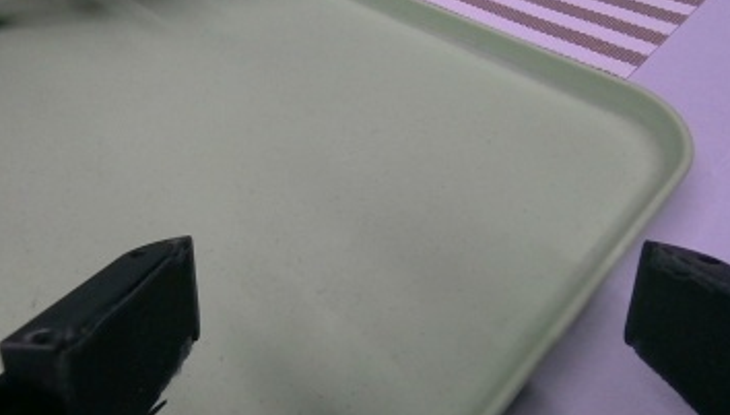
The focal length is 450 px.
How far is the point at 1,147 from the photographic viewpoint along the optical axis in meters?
0.196

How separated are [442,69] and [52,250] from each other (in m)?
0.172

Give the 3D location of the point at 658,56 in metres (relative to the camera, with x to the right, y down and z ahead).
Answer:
(0.135, -0.069, 0.206)

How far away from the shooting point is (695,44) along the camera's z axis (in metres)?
0.209

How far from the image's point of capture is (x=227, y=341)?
0.130 meters

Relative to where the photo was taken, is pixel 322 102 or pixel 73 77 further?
pixel 73 77

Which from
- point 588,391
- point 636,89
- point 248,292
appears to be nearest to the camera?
point 588,391

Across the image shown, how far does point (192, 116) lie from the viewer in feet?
0.652

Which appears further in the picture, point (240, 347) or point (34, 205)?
point (34, 205)

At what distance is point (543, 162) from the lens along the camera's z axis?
0.165 m

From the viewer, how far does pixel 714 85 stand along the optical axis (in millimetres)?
190

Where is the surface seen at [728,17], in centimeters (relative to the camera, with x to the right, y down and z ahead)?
(17.9, -9.4, 22.1)

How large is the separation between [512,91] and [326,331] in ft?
0.420

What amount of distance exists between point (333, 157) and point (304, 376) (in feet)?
0.278

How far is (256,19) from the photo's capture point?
0.815 feet

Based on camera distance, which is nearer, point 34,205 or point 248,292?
point 248,292

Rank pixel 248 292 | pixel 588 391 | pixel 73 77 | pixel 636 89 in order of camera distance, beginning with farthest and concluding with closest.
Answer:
1. pixel 73 77
2. pixel 636 89
3. pixel 248 292
4. pixel 588 391

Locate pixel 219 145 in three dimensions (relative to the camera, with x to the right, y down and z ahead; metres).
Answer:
(-0.060, -0.025, 0.185)

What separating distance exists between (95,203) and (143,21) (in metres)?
0.139

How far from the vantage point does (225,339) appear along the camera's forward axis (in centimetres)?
13.1

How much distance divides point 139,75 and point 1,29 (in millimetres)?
116

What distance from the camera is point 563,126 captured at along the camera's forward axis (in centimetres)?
17.5
